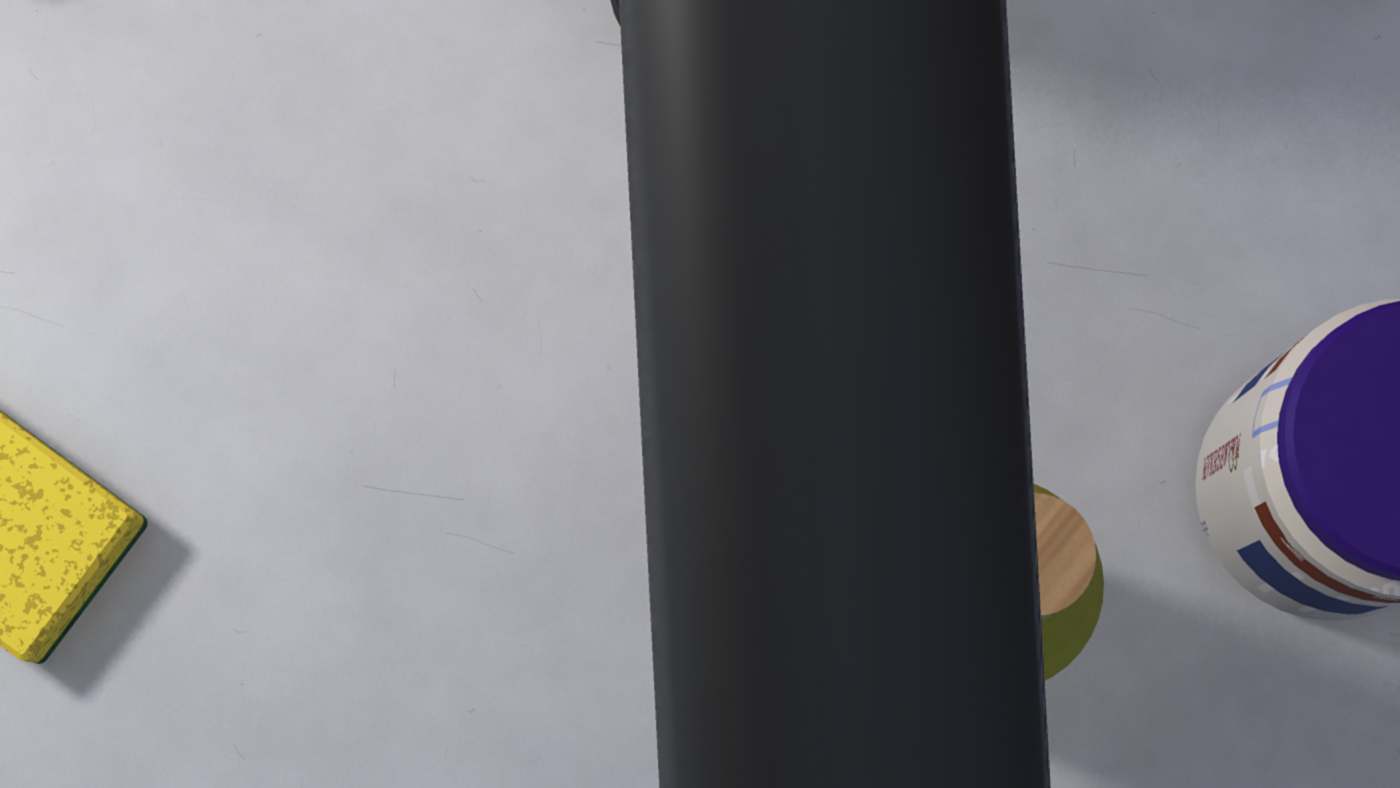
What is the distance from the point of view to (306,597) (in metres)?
0.904

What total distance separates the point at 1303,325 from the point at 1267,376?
4.06 inches

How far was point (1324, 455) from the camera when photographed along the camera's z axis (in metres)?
0.775

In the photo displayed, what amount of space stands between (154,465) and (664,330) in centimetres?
63.8

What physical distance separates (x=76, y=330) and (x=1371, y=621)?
1.433ft

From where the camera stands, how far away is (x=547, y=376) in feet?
3.000

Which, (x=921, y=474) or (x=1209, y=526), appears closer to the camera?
(x=921, y=474)

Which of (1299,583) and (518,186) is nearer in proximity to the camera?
(1299,583)

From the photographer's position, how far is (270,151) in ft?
3.037

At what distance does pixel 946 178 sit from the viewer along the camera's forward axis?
11.52 inches

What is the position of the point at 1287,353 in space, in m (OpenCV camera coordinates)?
(0.172, -0.012, 0.811)

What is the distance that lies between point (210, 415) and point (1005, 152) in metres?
0.643

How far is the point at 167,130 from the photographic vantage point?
3.041 ft

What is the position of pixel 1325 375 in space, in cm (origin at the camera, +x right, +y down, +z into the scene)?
(17.6, -0.5, 77.9)

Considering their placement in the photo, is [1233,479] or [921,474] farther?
[1233,479]

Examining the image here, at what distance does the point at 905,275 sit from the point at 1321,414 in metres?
0.511

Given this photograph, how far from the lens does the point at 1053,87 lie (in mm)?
928

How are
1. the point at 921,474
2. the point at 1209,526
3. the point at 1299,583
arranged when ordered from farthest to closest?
the point at 1209,526, the point at 1299,583, the point at 921,474

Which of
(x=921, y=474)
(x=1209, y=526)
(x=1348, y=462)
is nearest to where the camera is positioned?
(x=921, y=474)

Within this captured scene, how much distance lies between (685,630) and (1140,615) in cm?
62.5

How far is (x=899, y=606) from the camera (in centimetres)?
28.7

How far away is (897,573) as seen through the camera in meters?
0.287

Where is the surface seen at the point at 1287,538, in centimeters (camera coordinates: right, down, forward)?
(17.0, 4.2, 79.9)
